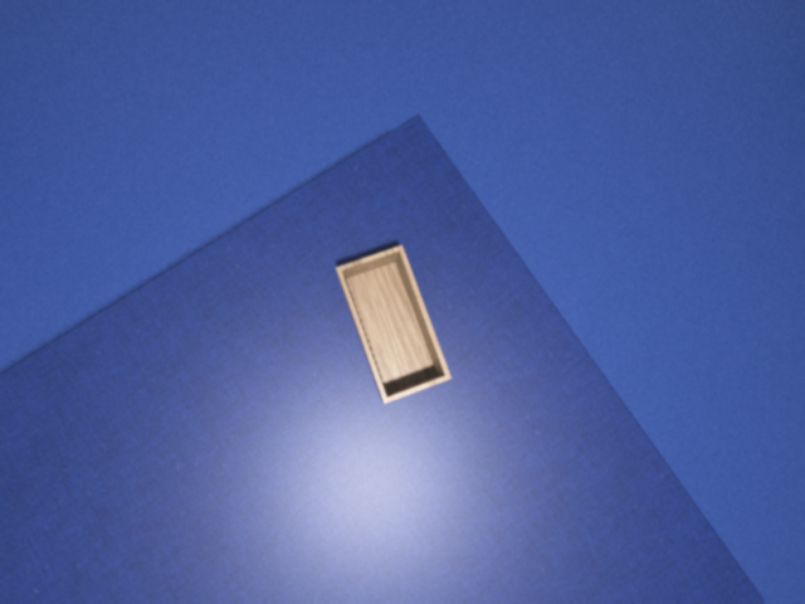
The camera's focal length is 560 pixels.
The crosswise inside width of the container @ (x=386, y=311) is 6.5 cm.
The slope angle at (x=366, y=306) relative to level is 0°.
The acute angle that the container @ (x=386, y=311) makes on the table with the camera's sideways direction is 70°.
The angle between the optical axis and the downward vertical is 9°.
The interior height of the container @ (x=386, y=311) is 5.8 cm.
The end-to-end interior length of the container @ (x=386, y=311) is 14.1 cm.
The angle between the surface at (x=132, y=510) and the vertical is 90°.
